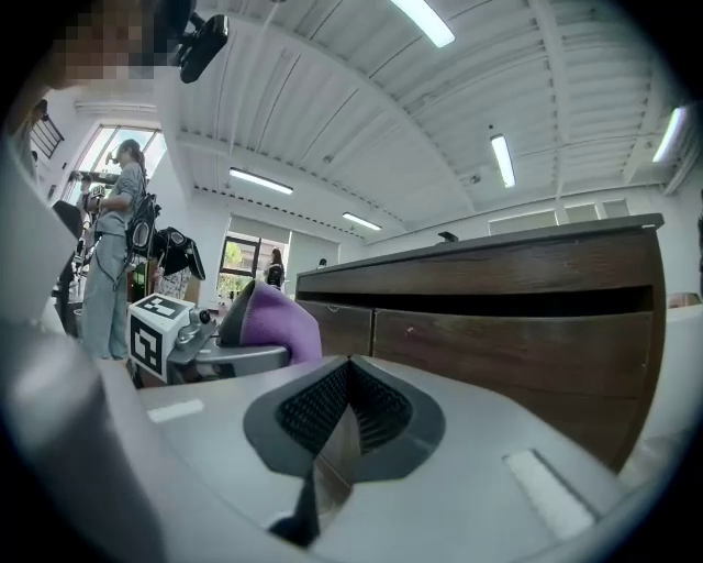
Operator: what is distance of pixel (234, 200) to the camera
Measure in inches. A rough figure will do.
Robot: Roughly 141 inches.
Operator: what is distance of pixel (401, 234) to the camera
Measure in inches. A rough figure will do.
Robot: Roughly 195 inches.
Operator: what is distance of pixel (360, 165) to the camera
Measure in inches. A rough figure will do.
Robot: Roughly 102 inches.
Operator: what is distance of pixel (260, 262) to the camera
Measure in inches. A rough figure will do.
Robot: Roughly 167 inches.
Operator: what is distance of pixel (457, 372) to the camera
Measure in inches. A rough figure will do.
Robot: Roughly 6 inches.
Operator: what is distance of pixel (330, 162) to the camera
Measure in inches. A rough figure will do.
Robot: Roughly 100 inches.
